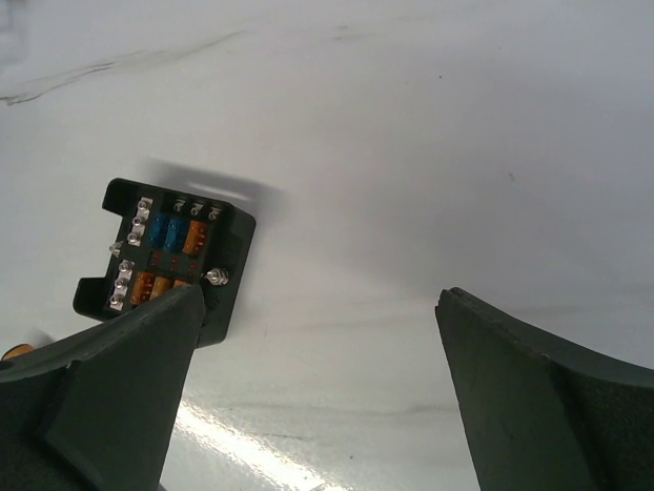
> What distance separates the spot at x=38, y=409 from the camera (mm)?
65 millimeters
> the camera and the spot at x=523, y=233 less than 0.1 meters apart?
No
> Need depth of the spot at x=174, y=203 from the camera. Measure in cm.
25.8 centimeters
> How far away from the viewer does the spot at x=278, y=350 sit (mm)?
250 millimeters
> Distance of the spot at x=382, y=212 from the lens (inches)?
9.7 inches
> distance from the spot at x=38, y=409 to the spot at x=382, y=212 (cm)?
20.3 centimeters
